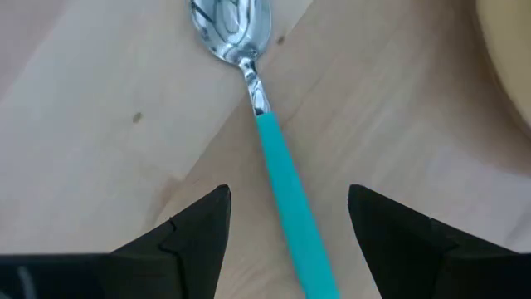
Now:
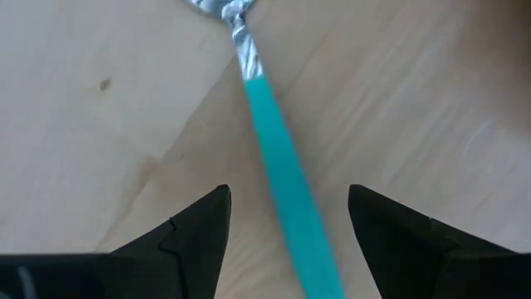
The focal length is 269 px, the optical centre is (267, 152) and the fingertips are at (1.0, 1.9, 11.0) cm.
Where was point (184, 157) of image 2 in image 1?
[201, 179]
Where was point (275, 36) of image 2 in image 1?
[279, 78]
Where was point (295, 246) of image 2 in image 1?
[296, 251]
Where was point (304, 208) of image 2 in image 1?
[303, 218]
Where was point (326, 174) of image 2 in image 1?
[321, 190]
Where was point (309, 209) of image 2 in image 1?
[307, 219]
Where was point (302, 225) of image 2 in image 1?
[302, 233]
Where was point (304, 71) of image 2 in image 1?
[303, 105]
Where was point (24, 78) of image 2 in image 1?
[67, 112]
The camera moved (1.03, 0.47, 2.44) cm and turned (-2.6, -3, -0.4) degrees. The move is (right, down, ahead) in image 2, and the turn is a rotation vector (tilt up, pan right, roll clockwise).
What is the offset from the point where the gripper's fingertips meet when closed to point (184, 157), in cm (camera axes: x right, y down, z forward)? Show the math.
Match in image 1: (201, 179)
Lens distortion: small
Without the rotation = (201, 179) rotated by (2.6, 3, 0.4) degrees = (216, 166)
Disparity in x = 216 − 184 = 32 px
Pixels from centre = 216 − 267 = -51 px
Depth = (focal length × move right − pixels from centre × move ahead) ÷ disparity = (269 × 1.03 − (-51) × 2.44) ÷ 32 = (277.07 − (-124.44)) ÷ 32 = 401.51 ÷ 32 = 12.5 cm
Right of the camera = (x − centre x) × depth ÷ focal length = (184 − 267) × 12.5 ÷ 269 = -3.9 cm
Down from the camera = (y − centre y) × depth ÷ focal length = (157 − 152) × 12.5 ÷ 269 = 0.2 cm
From the fingertips = (right, down, depth) − fingertips = (-3.9, 0.2, 12.5) − (1.0, 1.9, 11.0) = (-4.9, -1.7, 1.5) cm
Between the fingers? no
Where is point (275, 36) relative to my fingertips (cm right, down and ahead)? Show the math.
Match in image 1: (279, 78)
Lens distortion: small
Without the rotation = (279, 78) rotated by (2.6, 3, 0.4) degrees = (294, 65)
Disparity in y = 65 − 36 = 29 px
Pixels from centre = 65 − 152 = -87 px
Depth = (focal length × move down − pixels from centre × move ahead) ÷ disparity = (269 × 0.47 − (-87) × 2.44) ÷ 29 = (126.43 − (-212.28)) ÷ 29 = 338.71 ÷ 29 = 11.7 cm
Right of the camera = (x − centre x) × depth ÷ focal length = (275 − 267) × 11.7 ÷ 269 = 0.3 cm
Down from the camera = (y − centre y) × depth ÷ focal length = (36 − 152) × 11.7 ÷ 269 = -5.0 cm
From the fingertips = (right, down, depth) − fingertips = (0.3, -5.0, 11.7) − (1.0, 1.9, 11.0) = (-0.7, -6.9, 0.7) cm
Between the fingers? no
